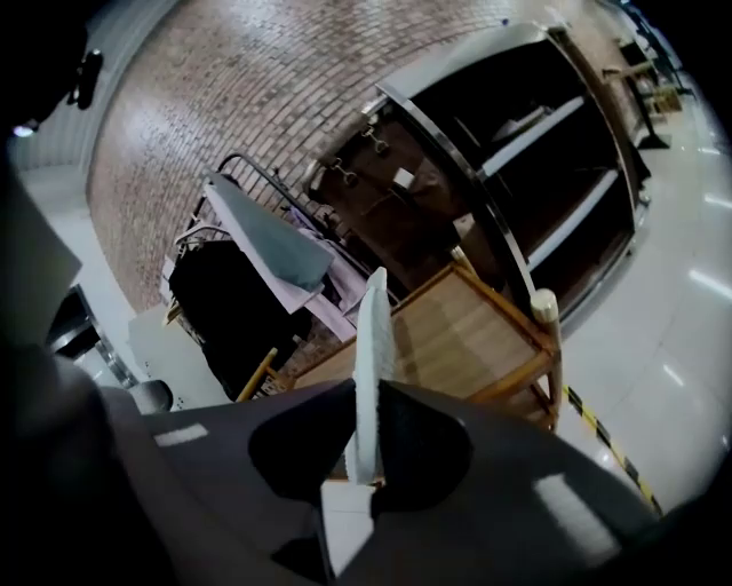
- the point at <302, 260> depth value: 16in
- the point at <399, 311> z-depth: 16in
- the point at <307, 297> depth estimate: 18in
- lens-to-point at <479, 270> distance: 16in
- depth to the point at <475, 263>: 16in
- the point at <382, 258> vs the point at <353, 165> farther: the point at <382, 258>
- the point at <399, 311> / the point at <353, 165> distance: 14in
